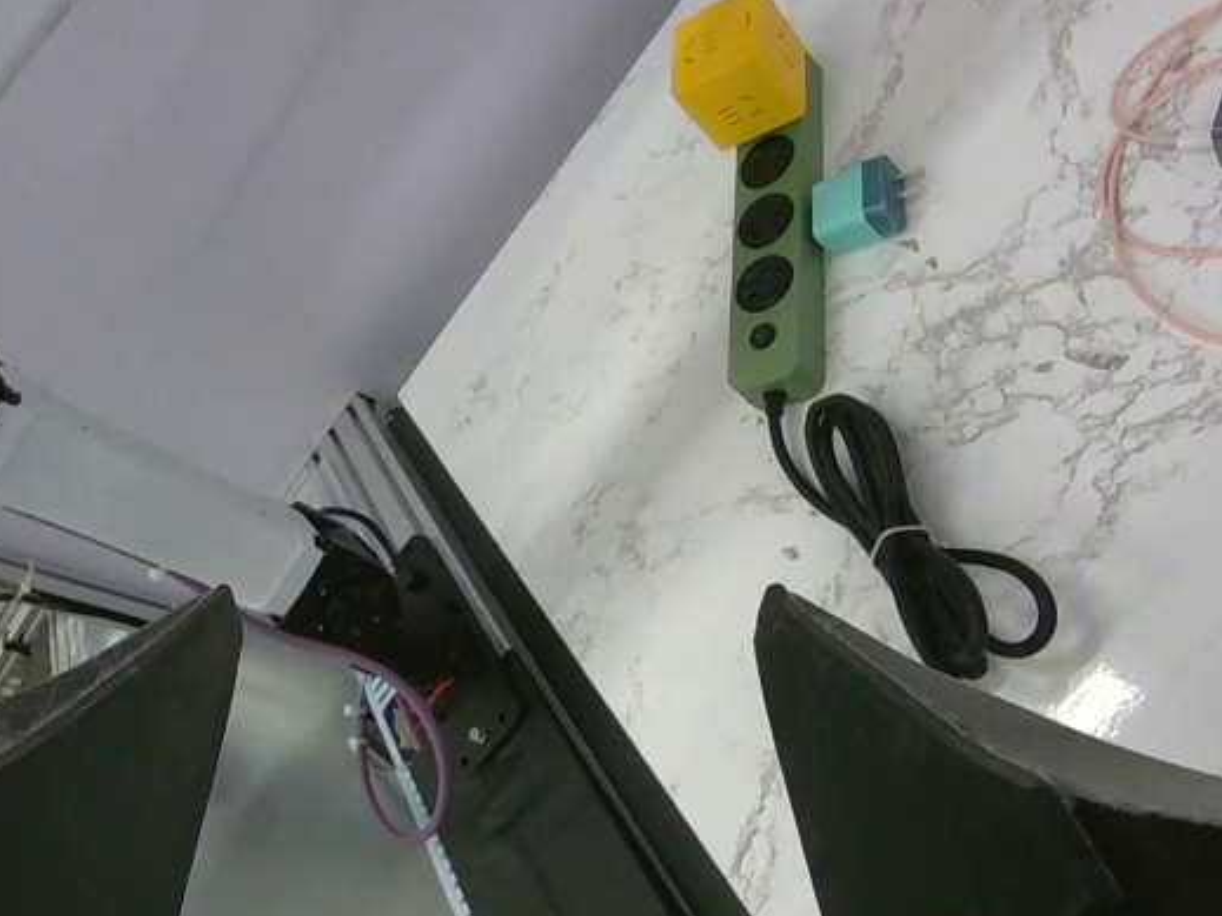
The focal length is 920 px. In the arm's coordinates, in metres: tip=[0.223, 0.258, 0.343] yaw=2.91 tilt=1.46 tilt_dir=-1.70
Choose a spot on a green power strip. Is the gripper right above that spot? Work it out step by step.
Green power strip: pixel (775, 253)
Going straight down, the gripper lands at: (1079, 858)
Gap right in the picture ≈ -0.052 m
Gap up in the picture ≈ 0.332 m
Picture right, in the arm's axes = (cos(yaw), sin(yaw)) = (cos(2.91), sin(2.91)) = (-0.973, 0.230)
Picture up, in the arm's axes = (-sin(yaw), cos(yaw)) = (-0.230, -0.973)
Move = gap right × picture right + gap up × picture up = -0.052 × (-0.973, 0.230) + 0.332 × (-0.230, -0.973) = (-0.026, -0.335) m
New position = tip + move = (0.223, 0.258) + (-0.026, -0.335) = (0.197, -0.077) m
Distance to move = √((-0.026)² + (-0.335)²) = 0.336 m
Lined up (within 0.02 m)? 0.336 ≥ 0.02, so no
